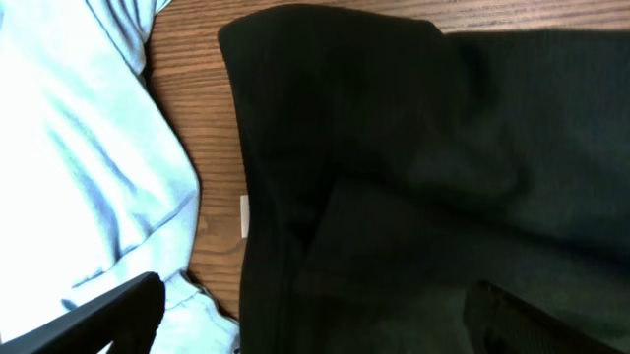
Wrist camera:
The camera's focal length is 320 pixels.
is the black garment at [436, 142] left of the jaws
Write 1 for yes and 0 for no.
0
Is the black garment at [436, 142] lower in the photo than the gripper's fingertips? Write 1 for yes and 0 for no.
0
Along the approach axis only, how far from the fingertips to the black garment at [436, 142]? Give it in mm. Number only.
83
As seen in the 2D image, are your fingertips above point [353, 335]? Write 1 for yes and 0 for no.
1
